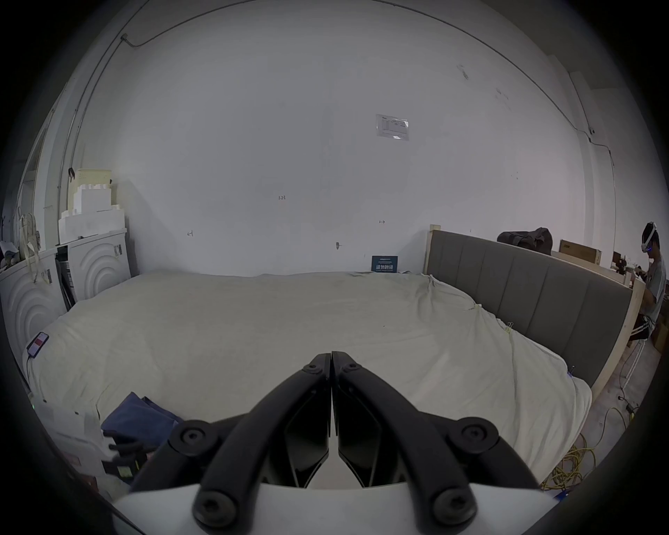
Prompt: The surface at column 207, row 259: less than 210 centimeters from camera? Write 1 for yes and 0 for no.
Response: 1

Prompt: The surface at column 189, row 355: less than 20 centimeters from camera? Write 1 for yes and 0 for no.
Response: 0

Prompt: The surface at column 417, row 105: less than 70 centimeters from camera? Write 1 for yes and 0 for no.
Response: 0

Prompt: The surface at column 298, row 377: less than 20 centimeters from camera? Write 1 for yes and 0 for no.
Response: 1

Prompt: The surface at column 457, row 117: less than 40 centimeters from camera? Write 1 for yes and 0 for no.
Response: 0

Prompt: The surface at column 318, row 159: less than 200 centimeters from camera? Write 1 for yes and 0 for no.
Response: 1

